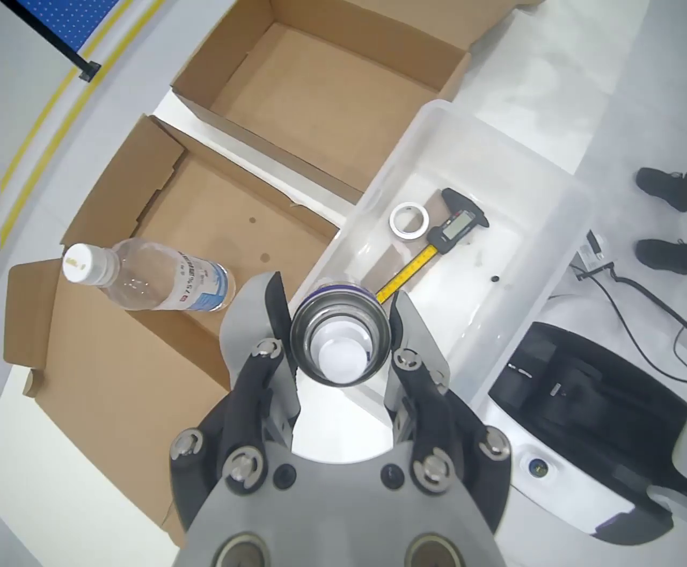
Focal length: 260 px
<question>How far away from the viewer does the point at (241, 326) sit? Use meters. Roughly is fine. Answer in a sentence.</question>
<answer>The point at (241, 326) sits about 0.11 metres away.</answer>
<question>How far away from the viewer does the point at (523, 490) sit? Use meters. Roughly is fine. Answer in a sentence.</question>
<answer>The point at (523, 490) sits about 0.64 metres away.</answer>
<question>How far away from the viewer does the point at (488, 431) sit? Use meters. Roughly is fine. Answer in a sentence.</question>
<answer>The point at (488, 431) sits about 0.07 metres away.</answer>
<question>How far away from the viewer does the steel cylinder near (339, 343) sit? Use meters. Roughly is fine. Answer in a sentence.</question>
<answer>The steel cylinder near (339, 343) sits about 0.10 metres away.</answer>
<question>How far away from the viewer does the point at (527, 106) sit? Use meters. Roughly is fine. Answer in a sentence.</question>
<answer>The point at (527, 106) sits about 0.33 metres away.</answer>
<question>How far away from the viewer does the point at (507, 481) sit? Use meters. Roughly is fine. Answer in a sentence.</question>
<answer>The point at (507, 481) sits about 0.06 metres away.</answer>
<question>What is the Euclidean distance between the point at (488, 431) and the steel cylinder near (339, 343)? Use meters. Roughly is fine. Tell me briefly.</question>
<answer>Somewhere around 0.06 metres.</answer>
